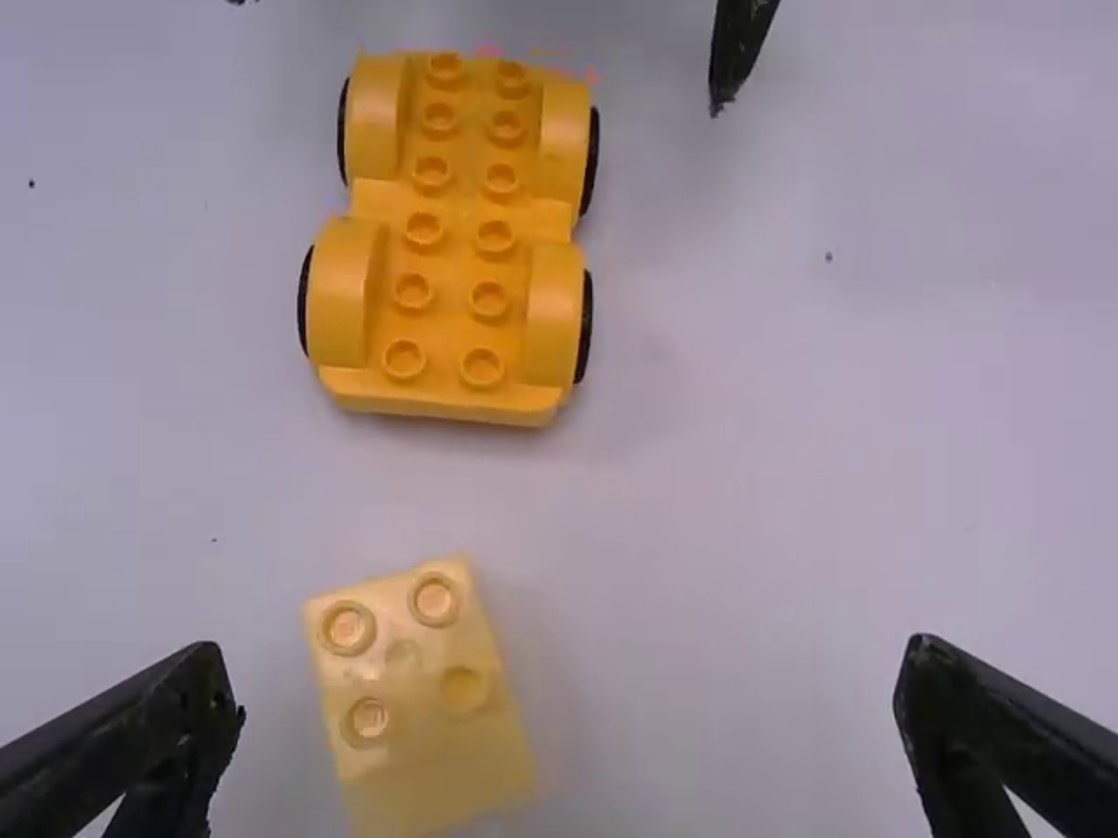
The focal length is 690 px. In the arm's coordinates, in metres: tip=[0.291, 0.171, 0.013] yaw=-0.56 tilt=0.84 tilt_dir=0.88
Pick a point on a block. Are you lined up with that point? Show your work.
Block: pixel (418, 706)
Where the gripper would land if lowered straight down: (531, 685)
Offset right in the image ~ -0.022 m
Offset up in the image ~ -0.003 m
Image right, in the arm's axes = (cos(yaw), sin(yaw)) = (cos(-0.56), sin(-0.56)) = (0.847, -0.531)
Image up, in the arm's axes = (-sin(yaw), cos(yaw)) = (0.531, 0.847)
Move = offset right * image right + offset up * image up = -0.022 * (0.847, -0.531) + (-0.003) * (0.531, 0.847) = (-0.020, 0.009) m
Goal = tip + move = (0.291, 0.171) + (-0.020, 0.009) = (0.271, 0.180) m
Length of the move = sqrt((-0.020)**2 + 0.009**2) = 0.022 m
Lined up (within 0.02 m)? 0.022 >= 0.02, so no
